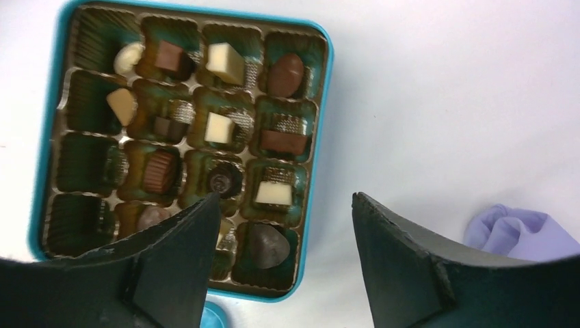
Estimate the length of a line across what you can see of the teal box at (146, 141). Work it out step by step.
Real span ≈ 18.1 cm
Endpoints: (42, 127), (316, 165)
Span in pixels = √((316 − 42)² + (165 − 127)²) = 277 px
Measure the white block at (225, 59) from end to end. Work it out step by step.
Real span ≈ 2.6 cm
Endpoints: (224, 81), (226, 43)
Span in pixels = √((226 − 224)² + (81 − 43)²) = 38 px
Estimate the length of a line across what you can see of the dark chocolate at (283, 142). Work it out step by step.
Real span ≈ 3.2 cm
Endpoints: (261, 139), (305, 145)
Span in pixels = √((305 − 261)² + (145 − 139)²) = 44 px
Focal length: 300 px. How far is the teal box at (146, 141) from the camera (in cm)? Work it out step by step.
Distance from the camera = focal length × real span ÷ span in pixels = 300 × 18.1 ÷ 277 = 19.6 cm
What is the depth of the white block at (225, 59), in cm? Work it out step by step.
Distance from the camera = focal length × real span ÷ span in pixels = 300 × 2.6 ÷ 38 = 20.5 cm
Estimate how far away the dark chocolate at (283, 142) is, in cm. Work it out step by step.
Distance from the camera = focal length × real span ÷ span in pixels = 300 × 3.2 ÷ 44 = 21.8 cm
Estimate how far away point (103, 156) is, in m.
0.219
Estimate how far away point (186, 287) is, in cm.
9.5
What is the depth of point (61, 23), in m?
0.191
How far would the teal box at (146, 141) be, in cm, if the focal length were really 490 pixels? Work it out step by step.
Distance from the camera = focal length × real span ÷ span in pixels = 490 × 18.1 ÷ 277 = 32.0 cm
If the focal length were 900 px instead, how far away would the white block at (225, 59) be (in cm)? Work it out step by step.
Distance from the camera = focal length × real span ÷ span in pixels = 900 × 2.6 ÷ 38 = 61.6 cm
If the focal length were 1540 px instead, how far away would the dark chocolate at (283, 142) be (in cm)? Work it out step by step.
Distance from the camera = focal length × real span ÷ span in pixels = 1540 × 3.2 ÷ 44 = 112.0 cm
